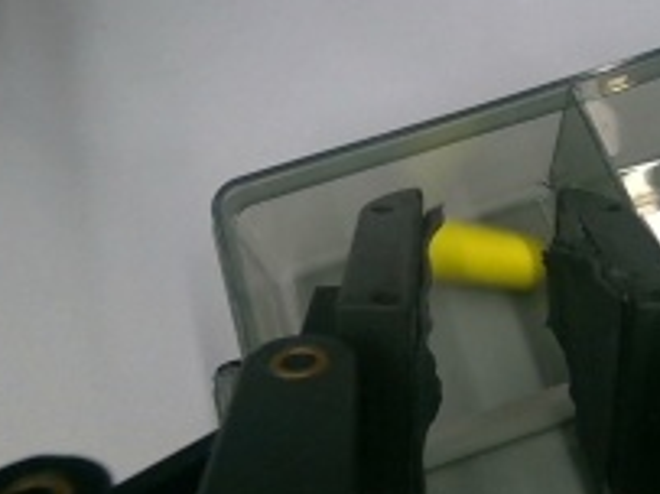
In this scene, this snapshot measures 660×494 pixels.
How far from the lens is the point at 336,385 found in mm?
68

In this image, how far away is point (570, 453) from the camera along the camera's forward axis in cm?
13.3

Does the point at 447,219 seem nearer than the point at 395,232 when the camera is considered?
No

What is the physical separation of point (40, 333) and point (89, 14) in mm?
88

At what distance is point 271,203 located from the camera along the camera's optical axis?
0.407 ft

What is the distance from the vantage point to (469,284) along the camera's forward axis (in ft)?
0.488

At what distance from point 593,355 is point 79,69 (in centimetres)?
15.7

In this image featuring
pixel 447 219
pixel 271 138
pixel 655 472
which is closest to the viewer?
pixel 655 472

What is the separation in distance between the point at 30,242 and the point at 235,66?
6.4 cm

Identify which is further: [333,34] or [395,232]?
[333,34]

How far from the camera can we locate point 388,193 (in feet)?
0.432

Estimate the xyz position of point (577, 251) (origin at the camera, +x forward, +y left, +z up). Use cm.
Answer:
(8.7, -3.2, -0.1)

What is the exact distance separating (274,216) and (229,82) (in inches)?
2.57

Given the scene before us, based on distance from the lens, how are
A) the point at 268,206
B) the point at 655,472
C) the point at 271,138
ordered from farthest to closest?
the point at 271,138
the point at 268,206
the point at 655,472

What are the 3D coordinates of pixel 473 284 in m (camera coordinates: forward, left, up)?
(0.148, -0.031, -0.008)

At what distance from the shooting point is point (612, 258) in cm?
7.9

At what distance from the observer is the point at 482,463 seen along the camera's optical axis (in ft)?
0.445

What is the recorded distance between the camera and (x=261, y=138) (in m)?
0.174

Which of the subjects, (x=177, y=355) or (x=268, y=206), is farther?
(x=177, y=355)

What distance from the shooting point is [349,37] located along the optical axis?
0.590 ft

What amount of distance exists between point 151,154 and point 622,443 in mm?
134

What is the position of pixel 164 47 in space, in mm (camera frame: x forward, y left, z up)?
(189, 43, 52)
